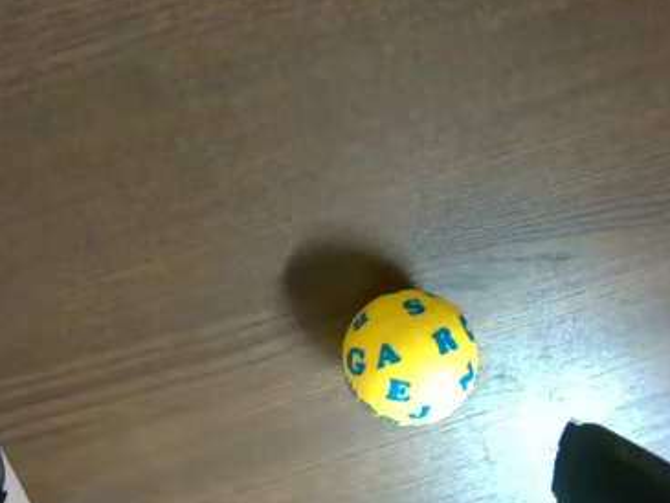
> Depth to the yellow lettered ball, please. I need it in inches.
10.5 in.
> Width of the yellow lettered ball greater than 1.2 in? Return a boolean.
True
